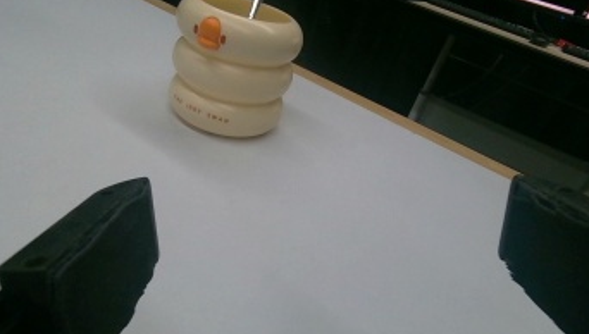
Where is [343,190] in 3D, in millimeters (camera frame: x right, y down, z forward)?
(40, 19, 306)

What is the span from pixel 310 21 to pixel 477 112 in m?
0.831

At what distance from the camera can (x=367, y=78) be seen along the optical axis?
182.5cm

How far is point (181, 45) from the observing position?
297mm

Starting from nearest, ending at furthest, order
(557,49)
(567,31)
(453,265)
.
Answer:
(453,265) → (557,49) → (567,31)

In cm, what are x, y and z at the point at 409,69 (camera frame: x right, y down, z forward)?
(52.5, -44.6, 171.1)

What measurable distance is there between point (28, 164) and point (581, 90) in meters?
1.755

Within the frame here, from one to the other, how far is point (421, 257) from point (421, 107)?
1.555 m

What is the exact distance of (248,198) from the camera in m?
0.262

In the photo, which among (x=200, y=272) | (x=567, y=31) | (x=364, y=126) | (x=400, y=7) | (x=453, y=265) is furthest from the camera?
(x=567, y=31)

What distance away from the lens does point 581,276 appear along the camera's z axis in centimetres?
6.9

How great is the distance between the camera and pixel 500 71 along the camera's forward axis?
1549mm

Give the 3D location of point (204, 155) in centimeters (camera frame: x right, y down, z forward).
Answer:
(-7.0, -0.9, 29.2)

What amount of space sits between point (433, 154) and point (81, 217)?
398mm

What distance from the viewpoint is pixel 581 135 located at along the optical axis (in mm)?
1452

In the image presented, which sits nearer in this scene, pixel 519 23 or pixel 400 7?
pixel 400 7

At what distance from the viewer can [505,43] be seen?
3.344ft

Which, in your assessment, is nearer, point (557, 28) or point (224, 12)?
point (224, 12)

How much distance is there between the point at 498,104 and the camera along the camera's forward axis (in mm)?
1587

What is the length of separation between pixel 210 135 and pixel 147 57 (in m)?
0.170

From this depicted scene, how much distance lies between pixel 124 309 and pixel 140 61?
0.386 meters

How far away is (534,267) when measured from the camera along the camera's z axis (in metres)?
0.079

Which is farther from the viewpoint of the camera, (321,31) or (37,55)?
(321,31)
